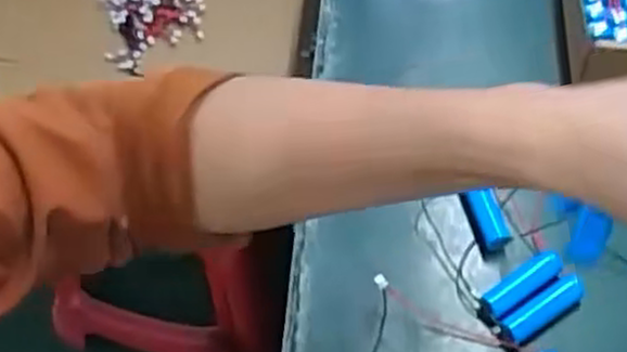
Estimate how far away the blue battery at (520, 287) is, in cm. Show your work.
Opposite edges: (480, 315), (559, 256)
True size ≈ 5.4 cm
Apparent size = √((559 − 480)² + (315 − 256)²) = 99 px
Focal length ≈ 810 px
Depth = focal length × true size / apparent size = 810 × 5.4 / 99 = 44.2 cm
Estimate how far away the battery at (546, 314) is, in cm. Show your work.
Opposite edges: (504, 341), (581, 283)
True size ≈ 5.2 cm
Apparent size = √((581 − 504)² + (341 − 283)²) = 96 px
Depth = focal length × true size / apparent size = 810 × 5.2 / 96 = 43.9 cm
